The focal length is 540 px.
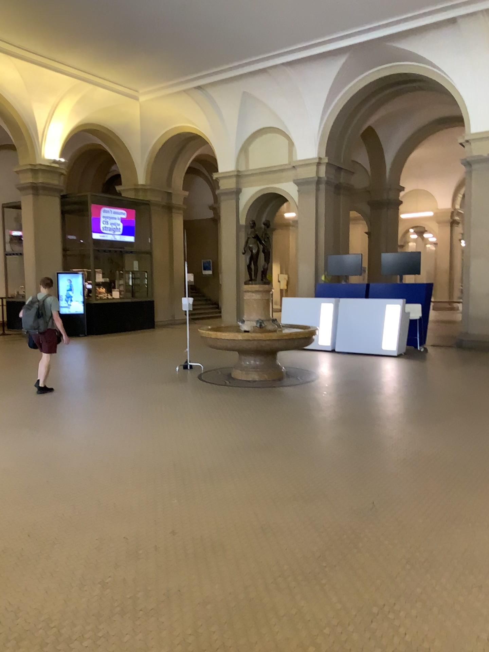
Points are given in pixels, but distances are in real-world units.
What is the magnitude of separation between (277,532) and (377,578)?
711 millimetres

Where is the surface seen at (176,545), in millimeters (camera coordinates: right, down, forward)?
(-401, 1340, 3203)

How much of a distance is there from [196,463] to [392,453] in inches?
66.9

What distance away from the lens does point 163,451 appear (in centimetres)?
484

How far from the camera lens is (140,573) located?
2904 mm

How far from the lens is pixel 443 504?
371 cm

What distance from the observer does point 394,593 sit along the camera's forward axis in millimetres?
2701

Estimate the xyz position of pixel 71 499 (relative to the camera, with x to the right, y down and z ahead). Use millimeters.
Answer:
(-1225, 1283, 3848)

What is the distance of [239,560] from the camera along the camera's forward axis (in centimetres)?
303

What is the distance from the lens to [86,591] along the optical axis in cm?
274

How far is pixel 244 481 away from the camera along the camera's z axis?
13.7 feet

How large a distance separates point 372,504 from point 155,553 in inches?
60.3

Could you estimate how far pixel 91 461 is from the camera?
4586 mm

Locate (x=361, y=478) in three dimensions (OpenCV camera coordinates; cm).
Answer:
(92, 124, 419)

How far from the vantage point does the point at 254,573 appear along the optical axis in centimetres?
290
